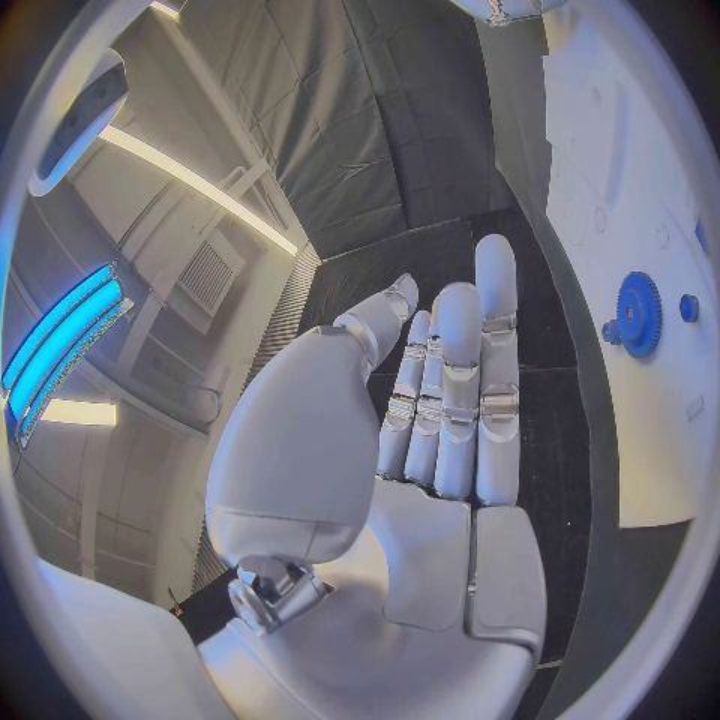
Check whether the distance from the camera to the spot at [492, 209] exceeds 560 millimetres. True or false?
true
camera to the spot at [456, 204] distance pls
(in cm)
95.4 centimetres
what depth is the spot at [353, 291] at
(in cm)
114.0 centimetres
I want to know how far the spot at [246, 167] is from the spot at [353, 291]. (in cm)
226.1 centimetres
